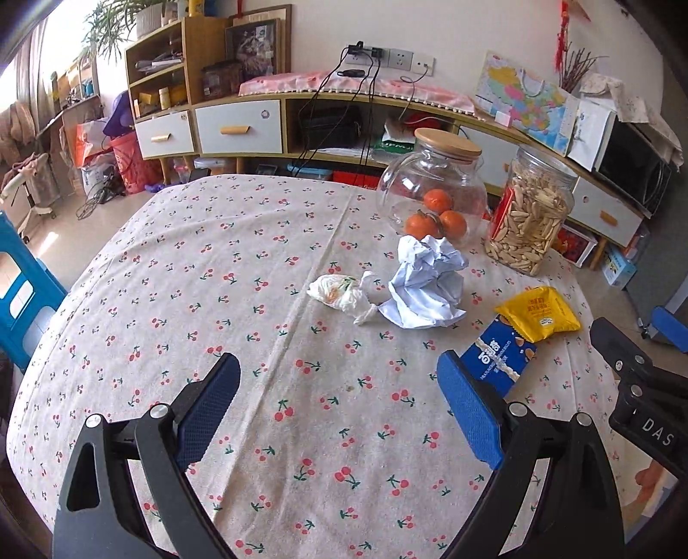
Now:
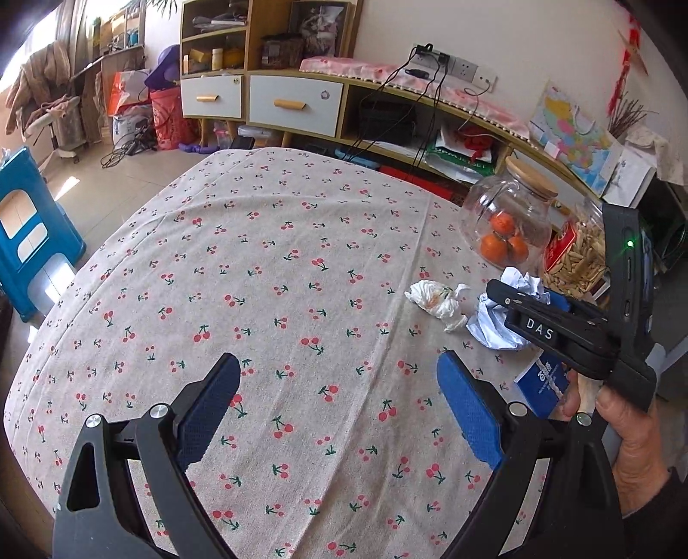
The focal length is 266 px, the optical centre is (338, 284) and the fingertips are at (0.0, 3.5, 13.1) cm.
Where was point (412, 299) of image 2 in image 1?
[313, 297]
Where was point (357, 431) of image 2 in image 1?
[253, 431]
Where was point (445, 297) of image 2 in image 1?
[346, 289]
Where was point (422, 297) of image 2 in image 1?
[320, 292]
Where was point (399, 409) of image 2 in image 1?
[297, 408]
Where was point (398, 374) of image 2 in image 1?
[296, 373]
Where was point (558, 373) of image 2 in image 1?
[510, 351]
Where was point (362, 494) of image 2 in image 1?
[263, 494]
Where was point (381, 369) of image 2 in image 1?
[277, 370]
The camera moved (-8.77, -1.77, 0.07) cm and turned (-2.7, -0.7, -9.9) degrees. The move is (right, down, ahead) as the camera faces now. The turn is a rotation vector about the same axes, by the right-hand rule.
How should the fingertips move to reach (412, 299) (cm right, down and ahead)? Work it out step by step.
In image 1: (313, 297)
Lens distortion: small
Corrected for the turn = (313, 297) rotated by (2.7, 0.7, 9.9) degrees = (315, 280)
Disparity in x = 315 − 412 = -97 px
Pixels from centre = 315 − 338 = -23 px
Depth = (focal length × move right − pixels from centre × move ahead) / disparity = (266 × (-8.77) − (-23) × 0.07) / (-97) = (-2332.82 − (-1.61)) / (-97) = -2331.21 / (-97) = 24.0 cm
Right of the camera ≈ 6.9 cm
Down from the camera ≈ 1.4 cm
From the fingertips = (right, down, depth) − fingertips = (6.9, 1.4, 24.0) − (0.0, 3.5, 13.1) = (6.9, -2.1, 10.9) cm
Between the fingers? no
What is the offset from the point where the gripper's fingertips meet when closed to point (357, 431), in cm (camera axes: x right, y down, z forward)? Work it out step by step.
In image 1: (253, 431)
Lens distortion: too large to triangulate
Estimated depth ≈ 16.6 cm
Right of the camera ≈ 1.3 cm
Down from the camera ≈ 10.3 cm
From the fingertips = (right, down, depth) − fingertips = (1.3, 10.3, 16.6) − (0.0, 3.5, 13.1) = (1.3, 6.8, 3.5) cm
Between the fingers? no
